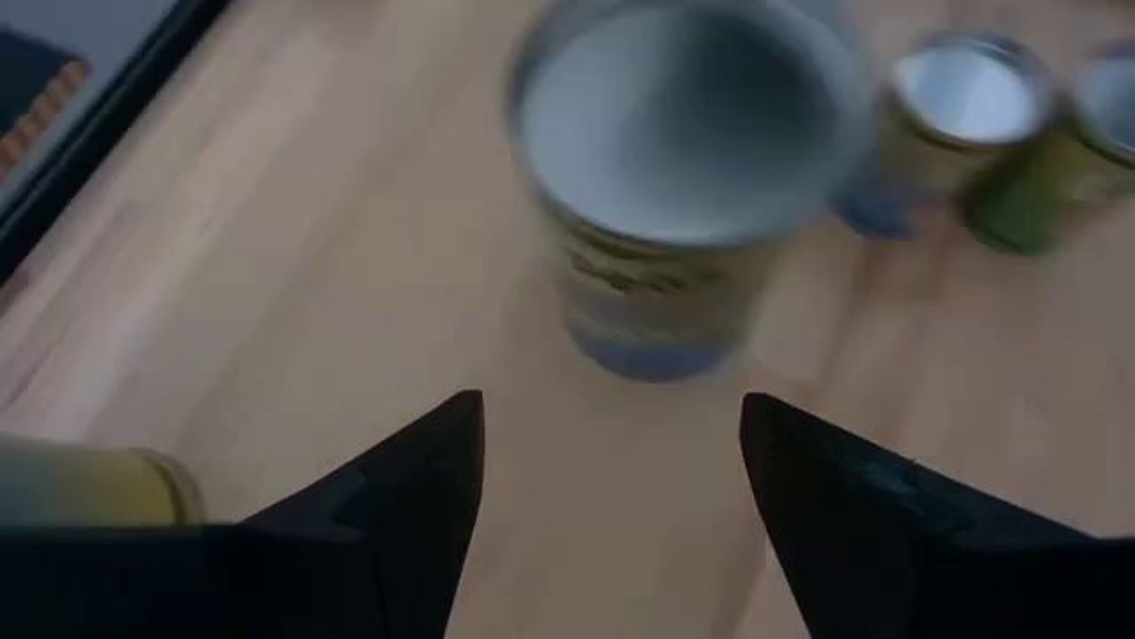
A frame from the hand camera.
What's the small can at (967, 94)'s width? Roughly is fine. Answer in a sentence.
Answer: The real-world width of the small can at (967, 94) is close to 7 centimetres.
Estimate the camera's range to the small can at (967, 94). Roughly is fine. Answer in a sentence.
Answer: The small can at (967, 94) appears at a camera distance of 27 centimetres.
